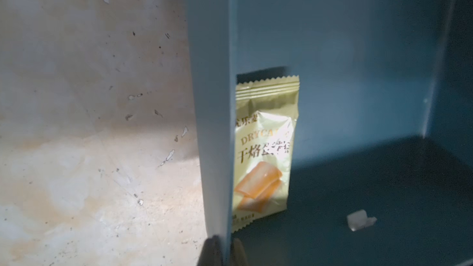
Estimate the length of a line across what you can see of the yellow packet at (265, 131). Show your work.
Real size ~ 7.0 cm
Opposite edges: (264, 216), (267, 79)
Size in pixels = sqrt((267 - 264)**2 + (216 - 79)**2) = 137 px
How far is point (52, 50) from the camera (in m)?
0.14
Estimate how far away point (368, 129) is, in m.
0.14
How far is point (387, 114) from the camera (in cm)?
14.1
